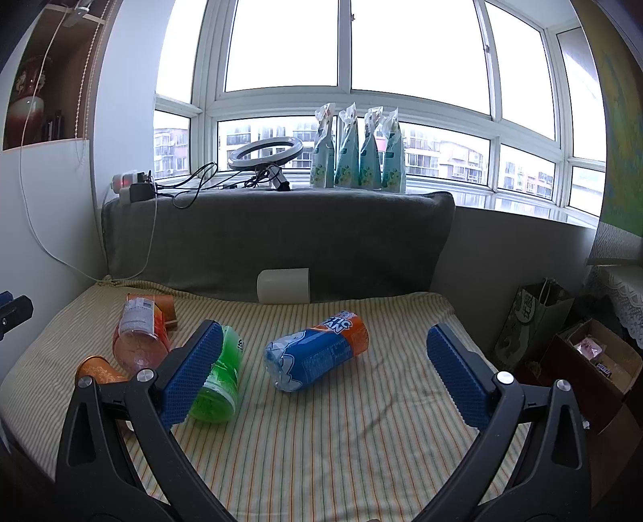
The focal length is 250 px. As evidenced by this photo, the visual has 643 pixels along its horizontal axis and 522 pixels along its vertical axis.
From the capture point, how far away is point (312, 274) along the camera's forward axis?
0.498 m

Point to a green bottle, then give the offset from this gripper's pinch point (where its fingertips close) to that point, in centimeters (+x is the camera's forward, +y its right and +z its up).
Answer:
(217, 376), offset (8.6, -10.8, -8.7)

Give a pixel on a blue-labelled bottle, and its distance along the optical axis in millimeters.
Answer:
(318, 357), 261 millimeters

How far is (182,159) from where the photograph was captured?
1036 millimetres

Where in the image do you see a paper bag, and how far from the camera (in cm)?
[530, 321], 45.6 cm

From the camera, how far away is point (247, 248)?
1.572ft

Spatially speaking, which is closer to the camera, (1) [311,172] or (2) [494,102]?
(1) [311,172]

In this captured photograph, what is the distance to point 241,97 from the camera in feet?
3.359

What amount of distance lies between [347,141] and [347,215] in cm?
24.7

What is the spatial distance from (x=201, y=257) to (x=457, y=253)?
0.556 metres

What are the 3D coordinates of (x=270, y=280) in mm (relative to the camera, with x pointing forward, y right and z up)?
(454, -98, -47)

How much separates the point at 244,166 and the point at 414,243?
51.5 centimetres

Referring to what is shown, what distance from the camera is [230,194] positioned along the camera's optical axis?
45.8 centimetres

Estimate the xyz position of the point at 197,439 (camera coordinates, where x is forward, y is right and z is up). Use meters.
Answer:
(0.183, -0.132, -0.195)

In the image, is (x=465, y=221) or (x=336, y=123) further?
(x=336, y=123)

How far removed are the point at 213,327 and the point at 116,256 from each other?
2.054 feet

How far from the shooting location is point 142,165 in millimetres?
645

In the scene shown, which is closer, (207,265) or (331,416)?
(331,416)

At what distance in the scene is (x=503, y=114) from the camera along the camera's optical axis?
0.996 m

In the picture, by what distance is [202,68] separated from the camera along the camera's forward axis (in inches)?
36.07

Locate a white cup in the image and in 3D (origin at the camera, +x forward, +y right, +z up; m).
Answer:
(284, 285), at (0.450, -0.070, -0.056)
